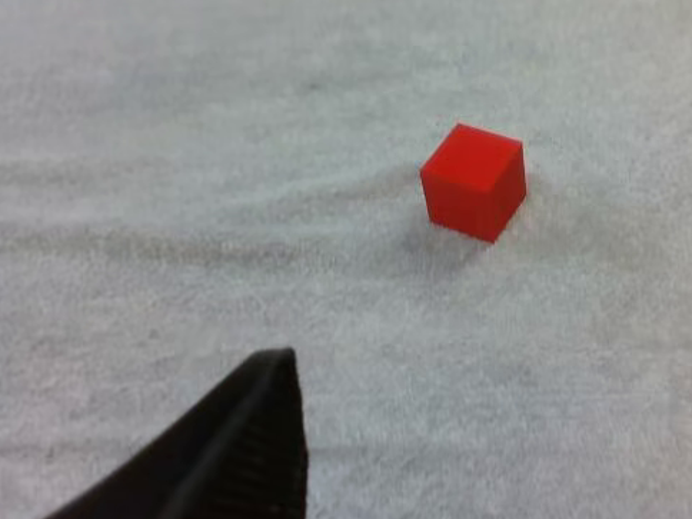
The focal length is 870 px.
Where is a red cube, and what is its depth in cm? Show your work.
Position in the image: (472, 178)
Endpoints: (457, 230), (489, 132)
Apparent size = sqrt((489 - 457)^2 + (230 - 132)^2) = 103 px
Real size: about 5.4 cm
Distance = focal length * real size / apparent size = 870 * 5.4 / 103 = 45.6 cm
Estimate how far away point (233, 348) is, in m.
0.423
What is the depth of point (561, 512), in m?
0.349
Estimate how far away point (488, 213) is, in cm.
43.6
